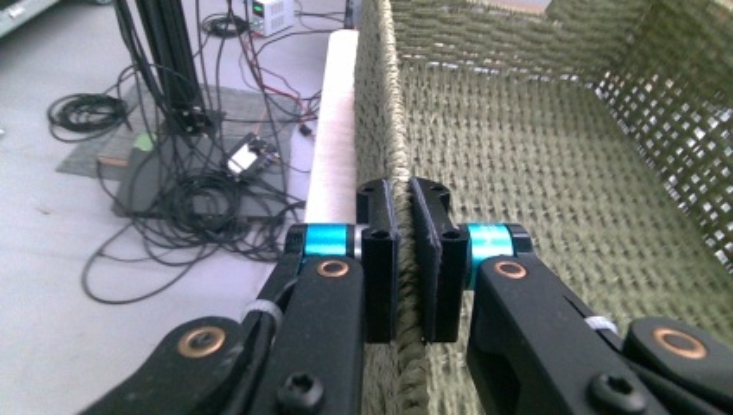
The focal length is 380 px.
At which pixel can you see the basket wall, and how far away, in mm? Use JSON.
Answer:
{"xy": [393, 104], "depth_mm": 165}

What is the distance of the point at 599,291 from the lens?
0.756ft

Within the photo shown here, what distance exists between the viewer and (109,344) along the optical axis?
0.785m

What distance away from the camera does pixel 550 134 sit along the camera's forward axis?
325 millimetres

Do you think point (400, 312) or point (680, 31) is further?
point (680, 31)

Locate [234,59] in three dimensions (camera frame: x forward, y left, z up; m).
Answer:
(1.573, 0.558, 0.621)

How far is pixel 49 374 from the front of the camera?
736mm

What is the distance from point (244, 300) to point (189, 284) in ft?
0.456

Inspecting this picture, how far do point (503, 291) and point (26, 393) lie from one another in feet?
3.248

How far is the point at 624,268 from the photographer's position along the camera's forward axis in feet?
0.799

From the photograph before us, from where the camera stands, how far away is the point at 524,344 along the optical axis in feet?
0.187

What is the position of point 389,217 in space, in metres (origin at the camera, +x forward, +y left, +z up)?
(0.094, -0.006, -0.002)

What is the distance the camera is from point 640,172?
0.308m

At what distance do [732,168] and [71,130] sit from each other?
1501 mm

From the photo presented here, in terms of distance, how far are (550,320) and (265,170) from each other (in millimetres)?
1073

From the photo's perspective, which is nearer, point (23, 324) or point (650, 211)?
point (650, 211)

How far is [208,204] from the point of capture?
97.0cm

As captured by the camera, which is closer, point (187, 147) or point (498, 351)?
point (498, 351)
